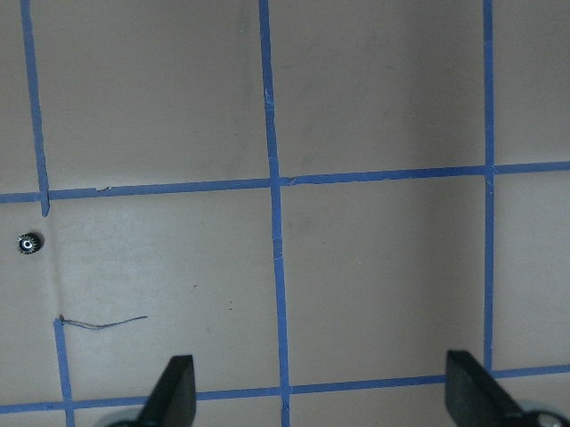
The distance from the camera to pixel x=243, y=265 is 460 mm.
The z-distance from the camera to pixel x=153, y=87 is 435 mm.
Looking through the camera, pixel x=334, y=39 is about 438 mm away.
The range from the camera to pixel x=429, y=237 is 466 mm.
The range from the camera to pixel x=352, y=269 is 466 mm.
